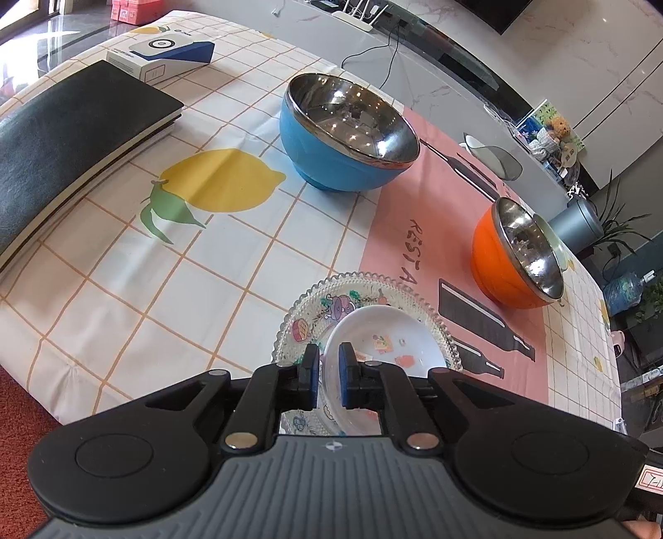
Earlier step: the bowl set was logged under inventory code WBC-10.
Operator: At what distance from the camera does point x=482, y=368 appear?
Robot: 25.9 centimeters
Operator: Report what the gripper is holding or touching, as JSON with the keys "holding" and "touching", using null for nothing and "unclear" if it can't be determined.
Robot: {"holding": "unclear", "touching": "unclear"}
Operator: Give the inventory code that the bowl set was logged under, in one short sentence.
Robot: The bowl set was logged under inventory code WBC-10.
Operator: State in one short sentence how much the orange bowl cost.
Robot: I can't tell the orange bowl's price from a photo.
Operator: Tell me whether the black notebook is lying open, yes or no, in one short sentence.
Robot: No, the black notebook is closed.
